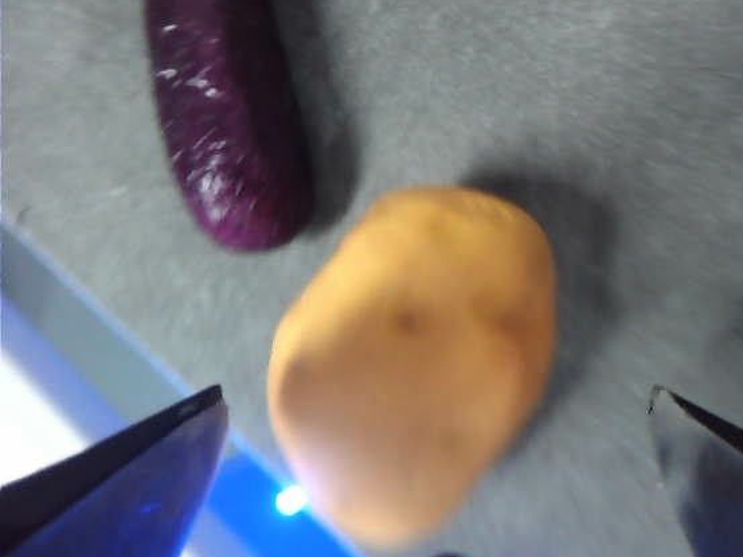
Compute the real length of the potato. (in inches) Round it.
~3 in
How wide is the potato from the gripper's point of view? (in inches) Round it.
~2 in
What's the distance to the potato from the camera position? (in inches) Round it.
~5 in
